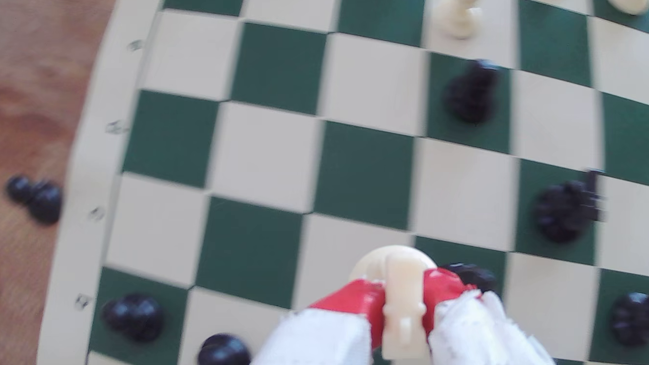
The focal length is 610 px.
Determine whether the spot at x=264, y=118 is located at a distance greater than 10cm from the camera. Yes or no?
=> yes
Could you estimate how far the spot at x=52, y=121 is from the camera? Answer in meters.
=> I'd say 0.225m.
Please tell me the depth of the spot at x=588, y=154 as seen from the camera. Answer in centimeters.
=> 22.4cm or so.
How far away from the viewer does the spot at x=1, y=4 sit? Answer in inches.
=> Close to 9.5in.
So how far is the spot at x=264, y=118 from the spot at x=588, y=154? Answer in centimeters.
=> Best guess: 12.9cm.
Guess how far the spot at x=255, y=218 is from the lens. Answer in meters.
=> I'd estimate 0.216m.
